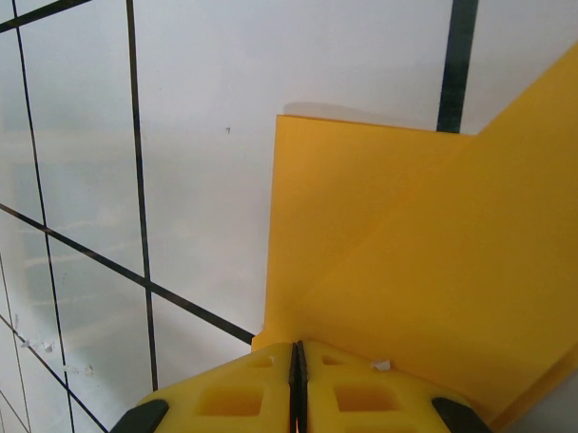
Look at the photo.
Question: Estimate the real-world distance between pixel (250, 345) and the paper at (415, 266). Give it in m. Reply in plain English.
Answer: Approximately 0.059m.

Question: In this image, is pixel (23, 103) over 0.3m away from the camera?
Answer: no

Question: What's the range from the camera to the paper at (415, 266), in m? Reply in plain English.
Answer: The camera is 0.068m from the paper at (415, 266).

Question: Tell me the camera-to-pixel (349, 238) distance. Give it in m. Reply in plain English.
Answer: It's 0.076m away.

